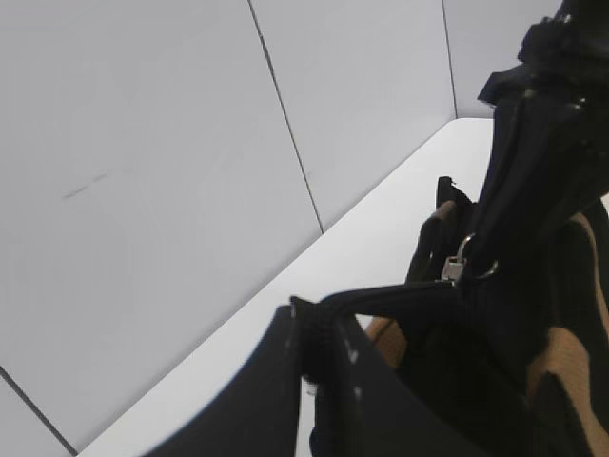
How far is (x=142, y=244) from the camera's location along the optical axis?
527 mm

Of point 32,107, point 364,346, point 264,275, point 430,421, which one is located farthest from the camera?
point 264,275

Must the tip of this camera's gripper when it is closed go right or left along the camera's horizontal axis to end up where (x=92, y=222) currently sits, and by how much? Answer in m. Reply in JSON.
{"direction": "left", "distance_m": 0.223}

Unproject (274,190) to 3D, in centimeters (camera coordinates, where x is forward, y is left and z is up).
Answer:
(65.5, 4.6, 3.5)

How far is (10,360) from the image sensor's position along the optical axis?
45.2cm

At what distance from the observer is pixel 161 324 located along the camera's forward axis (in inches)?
22.12

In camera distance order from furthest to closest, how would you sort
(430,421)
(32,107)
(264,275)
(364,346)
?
(264,275), (32,107), (364,346), (430,421)

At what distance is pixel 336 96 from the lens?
70.9 centimetres

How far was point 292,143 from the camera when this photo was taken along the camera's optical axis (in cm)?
66.1

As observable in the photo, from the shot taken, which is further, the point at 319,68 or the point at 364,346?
the point at 319,68

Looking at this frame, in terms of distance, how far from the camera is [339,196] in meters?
0.756

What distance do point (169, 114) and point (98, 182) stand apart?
108 millimetres

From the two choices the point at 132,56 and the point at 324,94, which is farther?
the point at 324,94

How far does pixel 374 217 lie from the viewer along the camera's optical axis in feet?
2.397

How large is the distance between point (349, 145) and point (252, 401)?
2.283 feet

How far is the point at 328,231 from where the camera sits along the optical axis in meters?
0.725

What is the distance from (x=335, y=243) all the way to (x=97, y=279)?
1.104ft

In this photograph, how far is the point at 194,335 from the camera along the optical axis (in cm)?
59.9

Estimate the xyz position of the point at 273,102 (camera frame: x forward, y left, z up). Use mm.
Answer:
(625, 45, 151)

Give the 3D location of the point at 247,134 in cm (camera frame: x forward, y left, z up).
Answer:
(60.6, 7.7, 10.5)

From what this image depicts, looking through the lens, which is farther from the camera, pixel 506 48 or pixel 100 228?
pixel 506 48

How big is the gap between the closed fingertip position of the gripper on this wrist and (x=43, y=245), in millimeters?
424

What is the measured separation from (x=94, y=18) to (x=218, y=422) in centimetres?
48.2

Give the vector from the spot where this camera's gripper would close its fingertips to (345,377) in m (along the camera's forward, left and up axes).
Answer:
(-0.037, -0.005, 0.004)

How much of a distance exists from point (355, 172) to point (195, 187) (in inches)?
11.92

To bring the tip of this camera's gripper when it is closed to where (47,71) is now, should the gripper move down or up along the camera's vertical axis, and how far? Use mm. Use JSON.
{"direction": "up", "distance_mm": 165}
